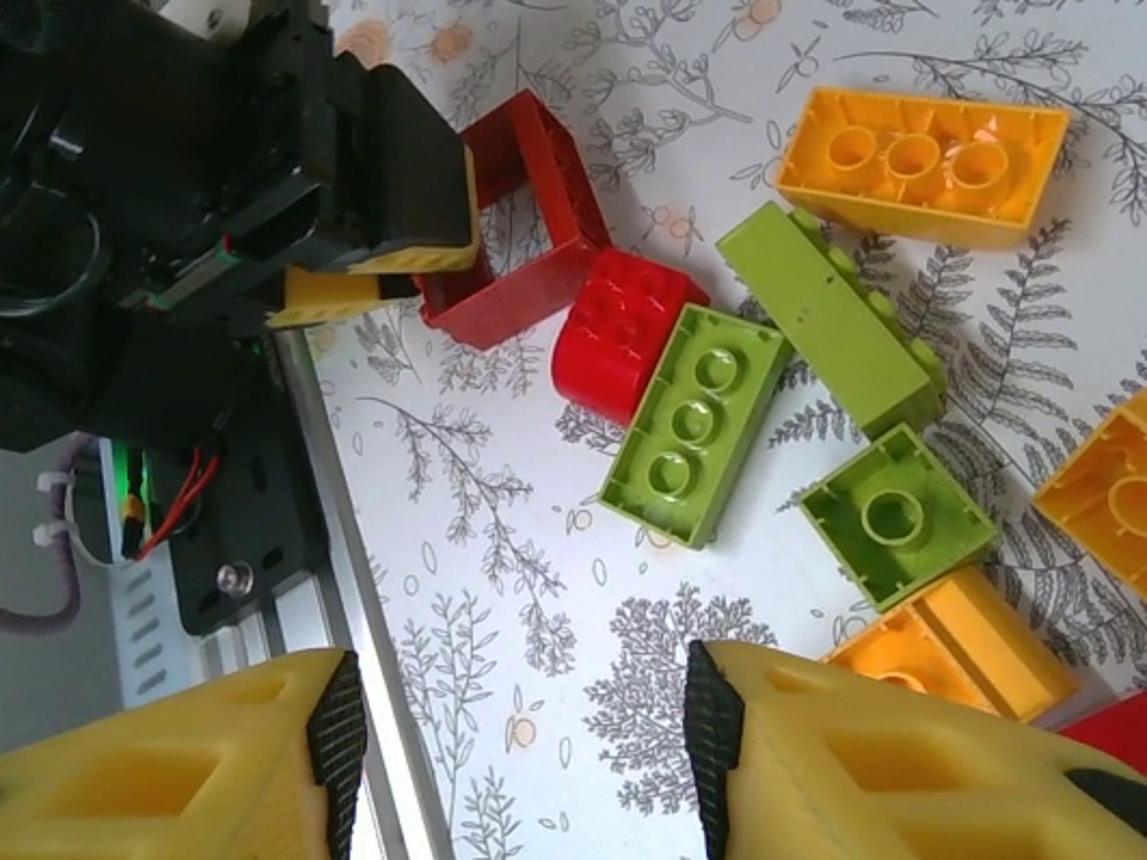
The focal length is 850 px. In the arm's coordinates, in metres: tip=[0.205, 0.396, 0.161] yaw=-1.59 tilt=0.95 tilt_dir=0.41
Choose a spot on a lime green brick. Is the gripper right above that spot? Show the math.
Lime green brick: at (893, 515)
Where the gripper would land: (818, 695)
Offset right in the picture: about 0.026 m
Offset up in the picture: about 0.040 m
Picture right, in the arm's axes = (cos(yaw), sin(yaw)) = (cos(-1.59), sin(-1.59)) = (-0.019, -1.000)
Picture up, in the arm's axes = (-sin(yaw), cos(yaw)) = (1.000, -0.019)
Move = offset right * picture right + offset up * picture up = 0.026 * (-0.019, -1.000) + 0.040 * (1.000, -0.019) = (0.040, -0.027) m
Target = tip + move = (0.205, 0.396) + (0.040, -0.027) = (0.245, 0.369) m
Distance to move = sqrt(0.040^2 + (-0.027)^2) = 0.048 m
Lined up (within 0.02 m)? 0.048 >= 0.02, so no
